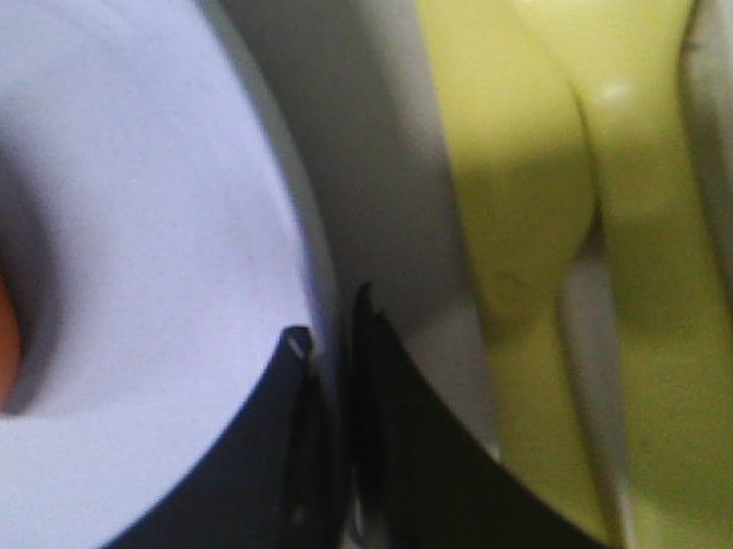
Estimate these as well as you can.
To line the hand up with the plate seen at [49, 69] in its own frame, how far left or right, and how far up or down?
left: 60 mm; up: 39 mm
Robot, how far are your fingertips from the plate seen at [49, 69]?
88 mm
